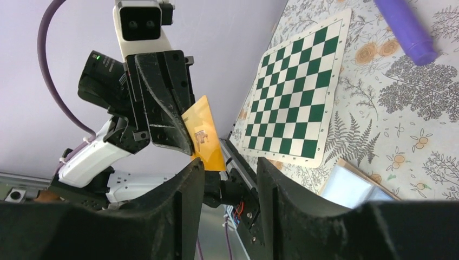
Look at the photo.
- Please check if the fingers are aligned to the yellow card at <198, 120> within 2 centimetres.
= No.
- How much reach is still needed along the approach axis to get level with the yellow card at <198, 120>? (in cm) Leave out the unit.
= 5.0
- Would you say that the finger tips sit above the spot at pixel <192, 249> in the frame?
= Yes.
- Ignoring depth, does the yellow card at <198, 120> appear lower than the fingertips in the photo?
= No.
